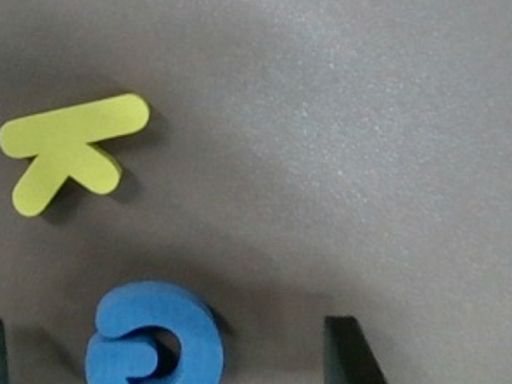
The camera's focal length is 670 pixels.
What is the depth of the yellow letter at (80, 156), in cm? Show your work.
True size ≈ 1.9 cm
Endpoints: (69, 105), (89, 191)
Size in the image = sqrt((89 - 69)^2 + (191 - 105)^2) = 88 px
Distance = focal length * true size / size in the image = 670 * 1.9 / 88 = 14.5 cm
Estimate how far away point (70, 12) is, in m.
0.152
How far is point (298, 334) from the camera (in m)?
0.159
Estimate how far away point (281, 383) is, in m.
0.159
